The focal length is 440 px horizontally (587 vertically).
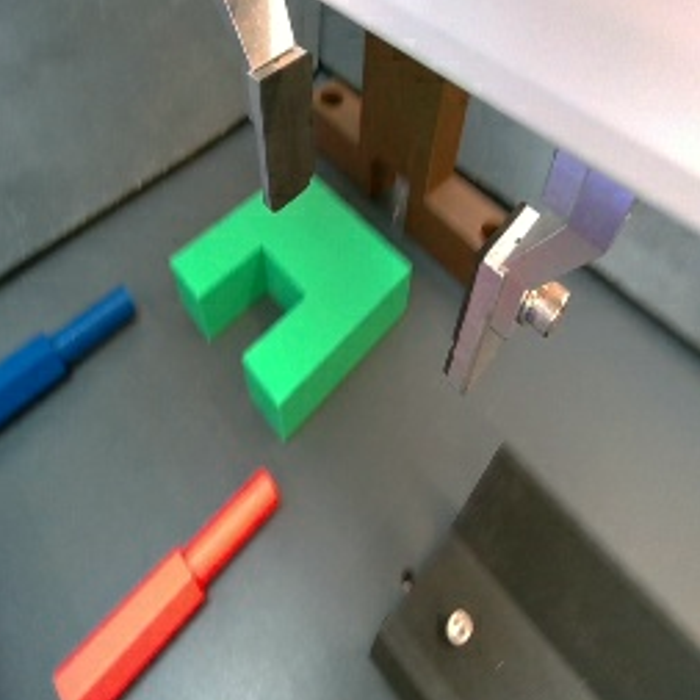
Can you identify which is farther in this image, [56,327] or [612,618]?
[56,327]

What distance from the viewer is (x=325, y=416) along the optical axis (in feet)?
0.789

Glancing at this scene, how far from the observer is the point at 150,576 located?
0.180 m

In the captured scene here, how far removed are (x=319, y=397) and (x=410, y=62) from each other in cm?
14.9

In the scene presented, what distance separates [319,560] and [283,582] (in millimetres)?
18

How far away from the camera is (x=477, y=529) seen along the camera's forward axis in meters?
0.202

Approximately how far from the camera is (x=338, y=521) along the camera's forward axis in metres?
0.215

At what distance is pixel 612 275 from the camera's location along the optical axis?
287mm

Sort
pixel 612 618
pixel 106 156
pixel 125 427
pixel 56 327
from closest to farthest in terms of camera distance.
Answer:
pixel 612 618 < pixel 125 427 < pixel 56 327 < pixel 106 156

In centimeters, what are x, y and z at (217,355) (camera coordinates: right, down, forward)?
(-7.9, 0.3, 25.5)

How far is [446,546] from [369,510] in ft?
0.129

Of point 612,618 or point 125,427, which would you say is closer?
point 612,618

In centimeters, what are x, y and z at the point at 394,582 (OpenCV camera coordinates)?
(2.1, 8.2, 20.3)

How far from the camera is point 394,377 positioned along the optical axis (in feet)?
0.834

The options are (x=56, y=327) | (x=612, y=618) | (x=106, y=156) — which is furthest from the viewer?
(x=106, y=156)

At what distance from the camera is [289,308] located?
267mm

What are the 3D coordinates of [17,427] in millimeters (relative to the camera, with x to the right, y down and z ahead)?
(-180, 32, 229)

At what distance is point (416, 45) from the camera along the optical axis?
3.08 inches

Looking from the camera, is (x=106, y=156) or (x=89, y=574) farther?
(x=106, y=156)

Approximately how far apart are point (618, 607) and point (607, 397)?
107 mm

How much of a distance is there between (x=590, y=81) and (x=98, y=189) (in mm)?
315

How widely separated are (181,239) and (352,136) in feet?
0.429

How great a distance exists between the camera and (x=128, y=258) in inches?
11.25
